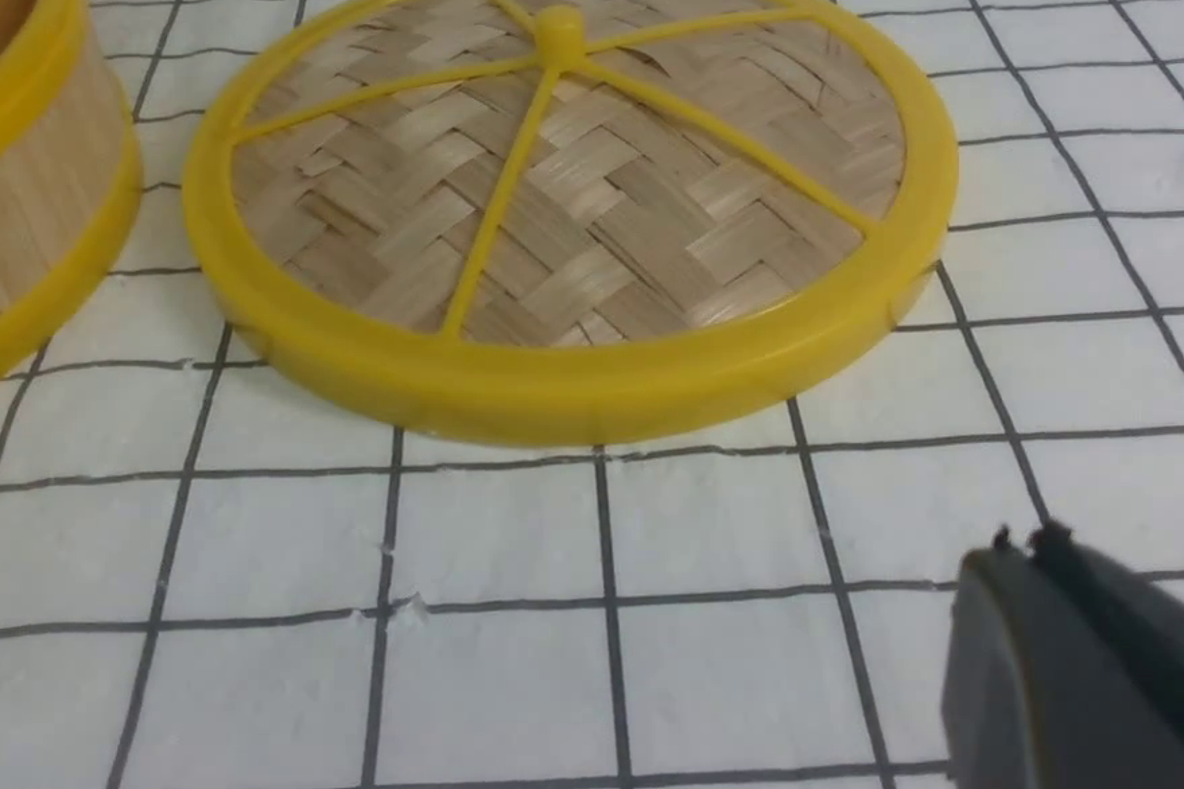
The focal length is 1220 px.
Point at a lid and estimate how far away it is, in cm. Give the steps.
Location: (573, 154)
Endpoints: (193, 163), (951, 142)
Size in the image = sqrt((951 - 193)^2 + (163 - 142)^2) = 758 px
True size ≈ 21.3 cm
Depth = focal length * true size / size in the image = 1220 * 21.3 / 758 = 34.3 cm
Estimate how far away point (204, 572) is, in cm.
26.8
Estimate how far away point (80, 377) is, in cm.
31.6
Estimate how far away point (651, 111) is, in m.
0.34
